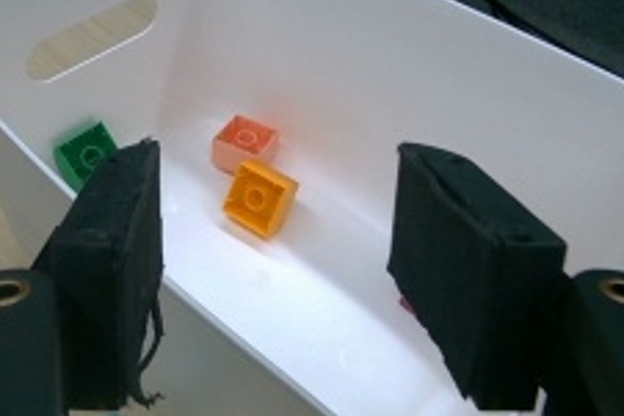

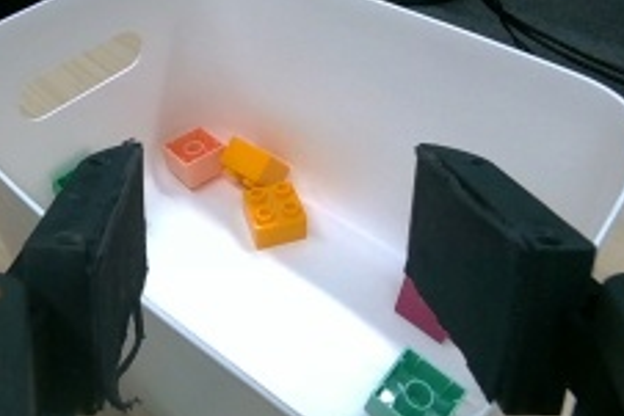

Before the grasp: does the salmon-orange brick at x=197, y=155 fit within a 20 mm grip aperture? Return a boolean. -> False
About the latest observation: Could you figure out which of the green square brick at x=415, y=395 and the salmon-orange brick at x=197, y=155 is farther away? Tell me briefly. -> It would be the salmon-orange brick.
